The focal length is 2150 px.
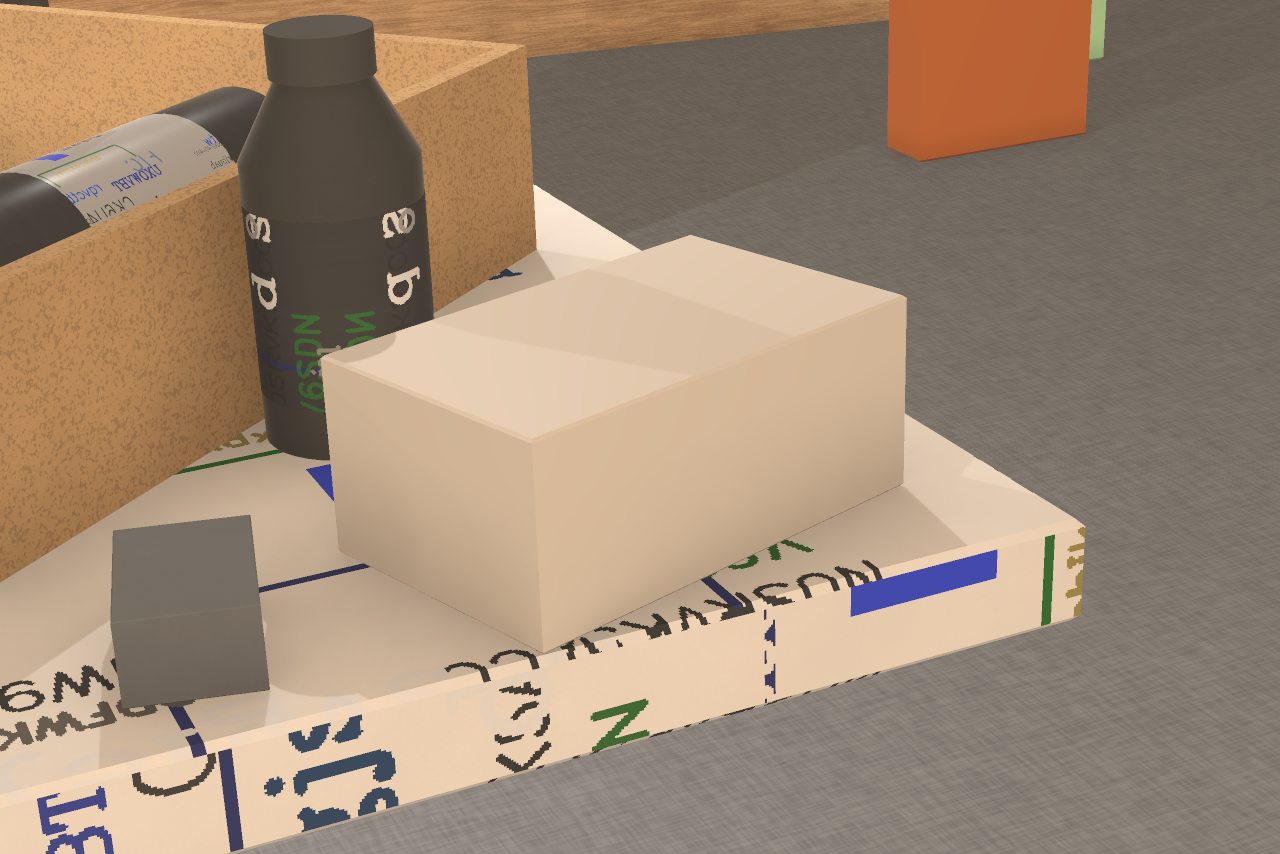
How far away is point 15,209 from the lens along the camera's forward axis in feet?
2.109

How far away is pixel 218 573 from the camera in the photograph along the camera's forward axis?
495 millimetres

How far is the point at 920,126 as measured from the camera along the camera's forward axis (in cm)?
318.2

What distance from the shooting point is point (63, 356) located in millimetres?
554

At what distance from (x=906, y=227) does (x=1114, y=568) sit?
103.8 cm

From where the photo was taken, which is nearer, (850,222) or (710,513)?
(710,513)

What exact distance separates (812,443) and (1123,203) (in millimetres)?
2537

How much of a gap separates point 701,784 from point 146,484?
3.618ft

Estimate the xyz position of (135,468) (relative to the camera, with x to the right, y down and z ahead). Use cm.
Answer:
(-13.8, 1.1, 58.8)

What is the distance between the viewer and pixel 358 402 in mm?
526

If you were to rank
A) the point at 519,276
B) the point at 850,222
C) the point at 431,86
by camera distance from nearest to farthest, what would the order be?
1. the point at 431,86
2. the point at 519,276
3. the point at 850,222

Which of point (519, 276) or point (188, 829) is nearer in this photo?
point (188, 829)

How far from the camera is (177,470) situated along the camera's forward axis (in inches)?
23.81

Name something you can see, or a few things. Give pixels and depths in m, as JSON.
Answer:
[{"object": "block", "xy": [187, 612], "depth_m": 0.478}]

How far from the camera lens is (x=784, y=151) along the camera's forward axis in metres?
3.285

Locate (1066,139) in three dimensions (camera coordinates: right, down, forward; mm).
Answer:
(654, -441, 3298)

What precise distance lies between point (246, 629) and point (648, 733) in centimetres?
10.2

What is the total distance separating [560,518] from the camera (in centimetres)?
49.2
